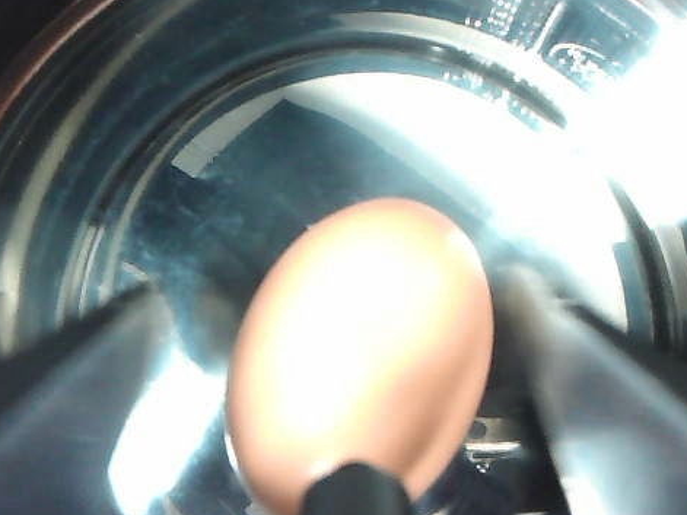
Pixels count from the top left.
In reality, the egg is 1.8 inches wide.
